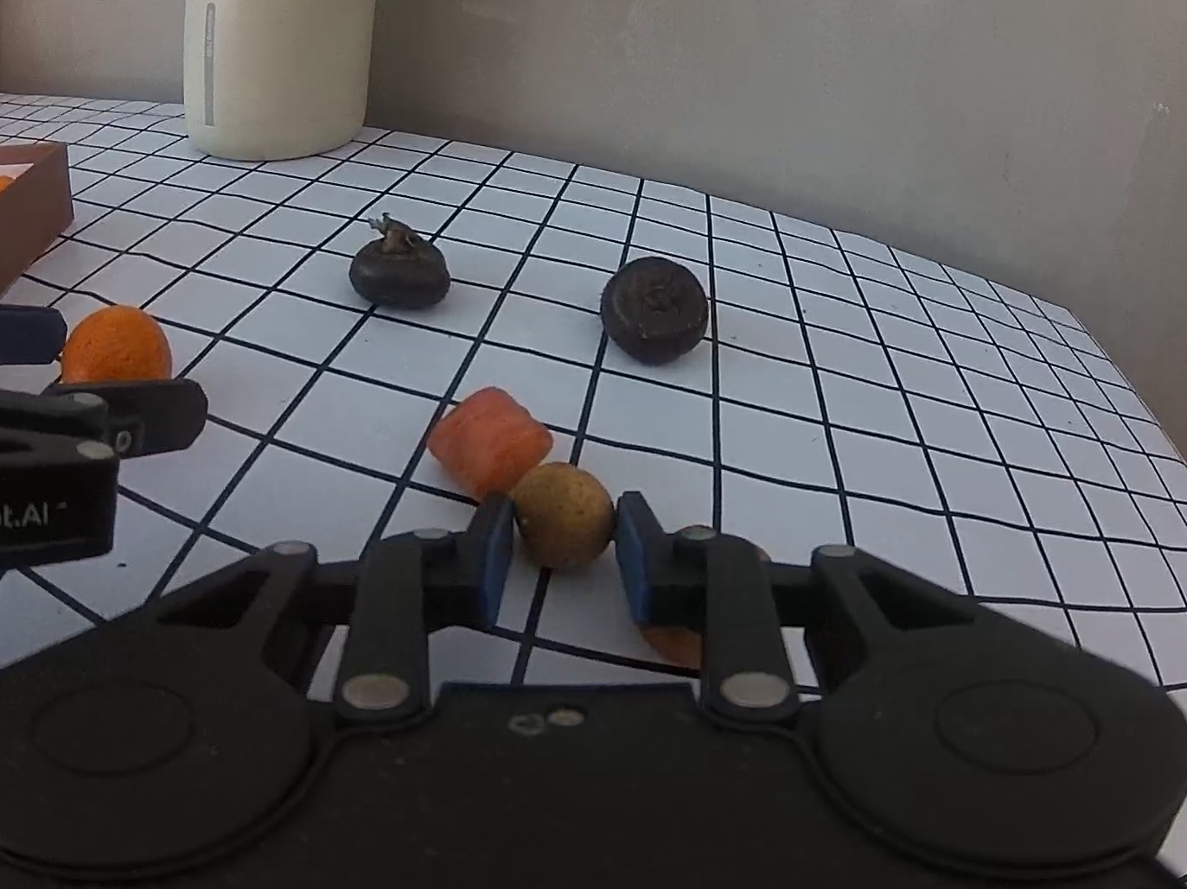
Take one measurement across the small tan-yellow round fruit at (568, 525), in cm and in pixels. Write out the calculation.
True size ~ 2.6 cm
Opposite edges: (552, 462), (579, 568)
Size in the image = sqrt((579 - 552)**2 + (568 - 462)**2) = 109 px
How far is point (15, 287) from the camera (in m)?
0.222
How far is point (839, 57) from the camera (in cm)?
39.7
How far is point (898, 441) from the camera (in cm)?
24.2
